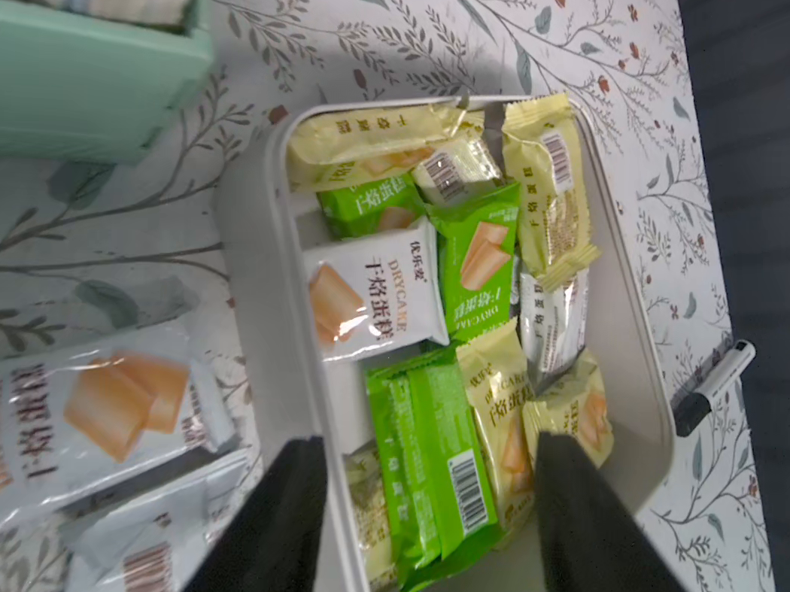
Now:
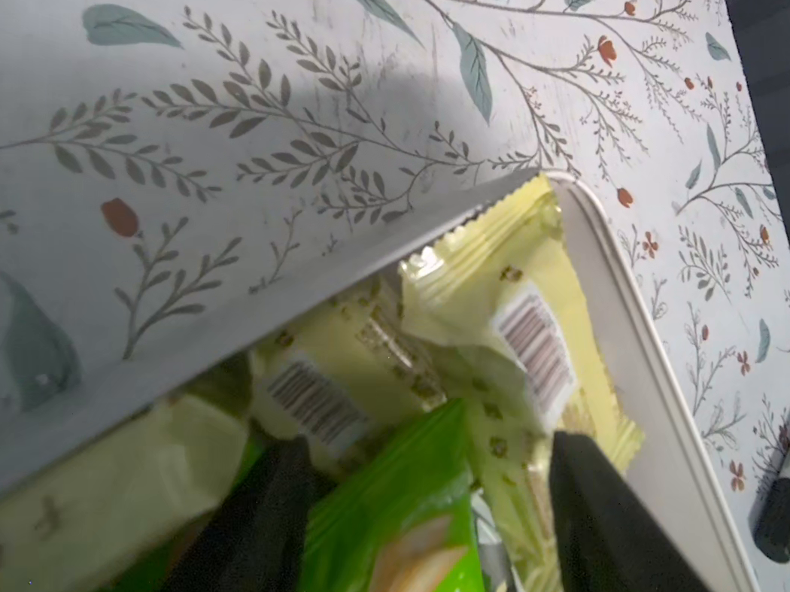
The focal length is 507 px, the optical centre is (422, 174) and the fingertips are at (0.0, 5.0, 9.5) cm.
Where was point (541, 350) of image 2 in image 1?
[559, 156]
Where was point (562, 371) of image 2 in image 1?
[566, 172]
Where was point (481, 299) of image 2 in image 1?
[535, 131]
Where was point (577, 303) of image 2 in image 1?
[577, 152]
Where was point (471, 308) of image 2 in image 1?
[530, 133]
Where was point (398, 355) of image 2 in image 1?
[488, 163]
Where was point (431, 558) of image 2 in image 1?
[496, 251]
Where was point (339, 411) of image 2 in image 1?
[455, 184]
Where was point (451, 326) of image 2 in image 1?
[520, 137]
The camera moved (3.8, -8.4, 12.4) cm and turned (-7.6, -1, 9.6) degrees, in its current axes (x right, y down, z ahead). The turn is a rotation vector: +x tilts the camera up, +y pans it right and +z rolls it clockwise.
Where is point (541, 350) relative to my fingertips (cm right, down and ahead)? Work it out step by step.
Same point in image 1: (559, 156)
Lens distortion: small
With the camera's turn undone = (559, 156) rotated by (7.6, 1, -9.6) degrees = (560, 64)
Parallax in y = 64 − 350 = -286 px
Pixels from centre = 64 − 174 = -110 px
Depth = (focal length × move down − pixels from centre × move ahead) / parallax = (507 × (-8.4) − (-110) × 12.4) / (-286) = (-4258.8 − (-1364)) / (-286) = -2894.8 / (-286) = 10.1 cm
Right of the camera ≈ 2.4 cm
Down from the camera ≈ 3.3 cm
From the fingertips = (right, down, depth) − fingertips = (2.4, 3.3, 10.1) − (0.0, 5.0, 9.5) = (2.4, -1.7, 0.6) cm
Would closing now pinch that exact spot? maybe
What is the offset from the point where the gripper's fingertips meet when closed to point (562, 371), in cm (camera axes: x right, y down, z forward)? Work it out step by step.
Same point in image 1: (566, 172)
Lens distortion: small
With the camera's turn undone = (566, 172) rotated by (7.6, 1, -9.6) degrees = (569, 79)
Parallax in y = 79 − 371 = -292 px
Pixels from centre = 79 − 174 = -95 px
Depth = (focal length × move down − pixels from centre × move ahead) / parallax = (507 × (-8.4) − (-95) × 12.4) / (-292) = (-4258.8 − (-1178)) / (-292) = -3080.8 / (-292) = 10.6 cm
Right of the camera ≈ 2.9 cm
Down from the camera ≈ 3.8 cm
From the fingertips = (right, down, depth) − fingertips = (2.9, 3.8, 10.6) − (0.0, 5.0, 9.5) = (2.9, -1.2, 1.1) cm
Would closing now pinch that exact spot? maybe
